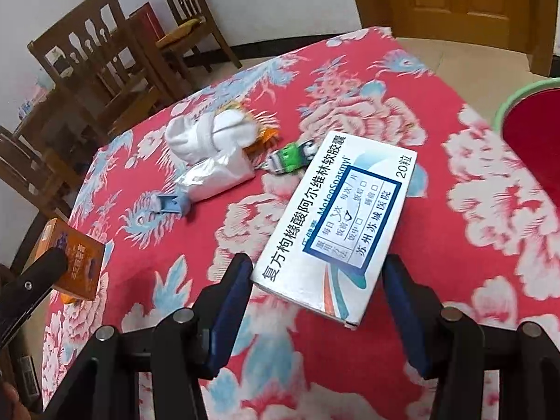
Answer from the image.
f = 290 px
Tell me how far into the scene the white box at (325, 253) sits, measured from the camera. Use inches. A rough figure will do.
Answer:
approximately 4 in
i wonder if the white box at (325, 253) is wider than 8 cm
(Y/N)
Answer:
N
